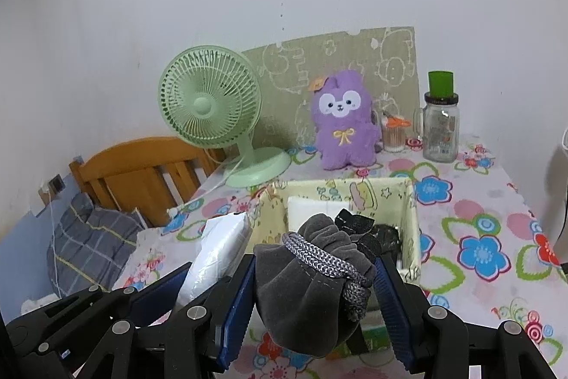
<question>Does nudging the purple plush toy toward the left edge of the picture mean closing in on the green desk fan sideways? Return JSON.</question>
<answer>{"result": "yes"}</answer>
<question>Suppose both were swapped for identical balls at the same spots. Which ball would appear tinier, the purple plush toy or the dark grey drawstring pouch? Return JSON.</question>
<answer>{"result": "the purple plush toy"}</answer>
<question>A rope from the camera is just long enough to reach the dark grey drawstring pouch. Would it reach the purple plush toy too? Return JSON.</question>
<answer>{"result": "no"}</answer>
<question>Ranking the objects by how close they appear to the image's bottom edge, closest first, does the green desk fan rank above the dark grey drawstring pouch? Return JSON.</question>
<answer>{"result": "no"}</answer>
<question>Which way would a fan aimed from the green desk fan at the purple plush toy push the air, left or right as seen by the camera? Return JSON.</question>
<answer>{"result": "right"}</answer>
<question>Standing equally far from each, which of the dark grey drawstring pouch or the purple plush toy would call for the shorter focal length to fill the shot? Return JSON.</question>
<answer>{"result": "the purple plush toy"}</answer>
